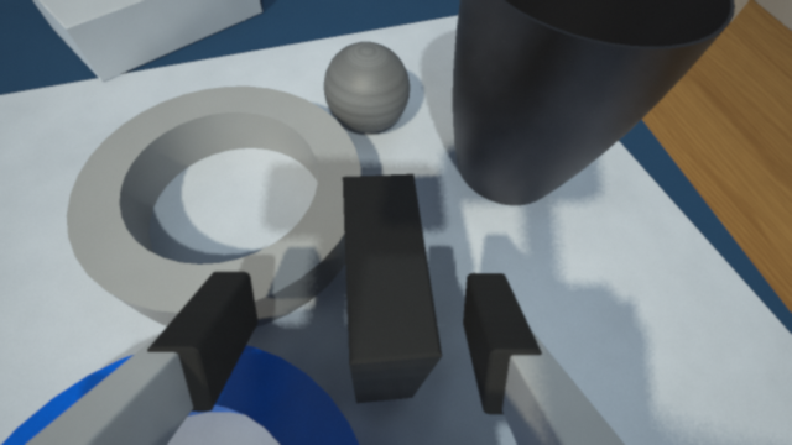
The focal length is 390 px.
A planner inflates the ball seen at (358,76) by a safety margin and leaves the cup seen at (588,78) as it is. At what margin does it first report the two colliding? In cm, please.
2.4
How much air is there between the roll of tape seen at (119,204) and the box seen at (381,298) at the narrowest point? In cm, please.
0.4
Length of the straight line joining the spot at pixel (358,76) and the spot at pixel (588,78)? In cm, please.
9.9
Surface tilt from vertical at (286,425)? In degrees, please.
90
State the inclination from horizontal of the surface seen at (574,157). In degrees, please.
81
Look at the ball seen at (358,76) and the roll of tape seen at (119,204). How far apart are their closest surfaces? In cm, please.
0.6
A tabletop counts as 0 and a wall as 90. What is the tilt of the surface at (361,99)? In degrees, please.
64
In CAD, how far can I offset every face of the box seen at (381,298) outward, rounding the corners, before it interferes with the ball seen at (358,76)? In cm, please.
6.9
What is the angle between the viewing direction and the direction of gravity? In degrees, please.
32
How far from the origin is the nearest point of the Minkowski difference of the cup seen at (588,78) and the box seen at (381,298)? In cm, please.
4.4
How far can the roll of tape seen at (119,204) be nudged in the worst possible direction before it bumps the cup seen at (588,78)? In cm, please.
4.4
